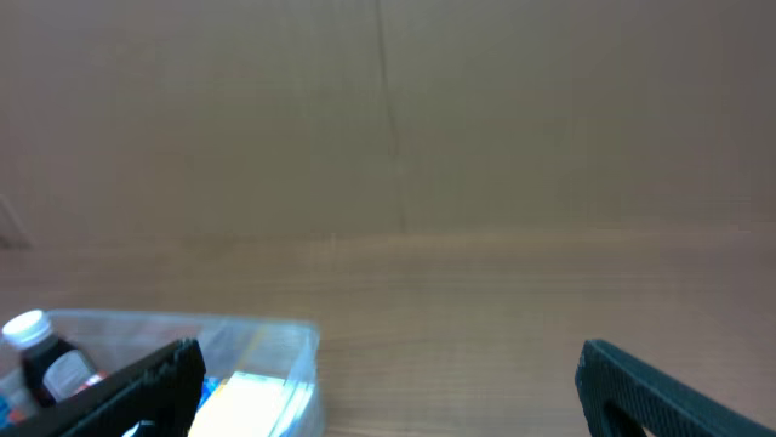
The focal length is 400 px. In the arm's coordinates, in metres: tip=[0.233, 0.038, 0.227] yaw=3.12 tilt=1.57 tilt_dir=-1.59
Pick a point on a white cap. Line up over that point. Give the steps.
White cap: pixel (28, 329)
Spot straight below the gripper: below the image
Error right in the image ≈ -0.350 m
Error up in the image ≈ 0.210 m
Image right, in the arm's axes = (cos(yaw), sin(yaw)) = (cos(3.12), sin(3.12)) = (-1.000, 0.022)
Image up, in the arm's axes = (-sin(yaw), cos(yaw)) = (-0.022, -1.000)
Move = error right · image right + error up · image up = -0.350 · (-1.000, 0.022) + 0.210 · (-0.022, -1.000) = (0.345, -0.218) m
New position = tip + move = (0.233, 0.038) + (0.345, -0.218) = (0.578, -0.180) m
Length of the move = √(0.345² + (-0.218)²) = 0.408 m
Lined up before moving (within 0.02 m)? 0.408 ≥ 0.02, so no
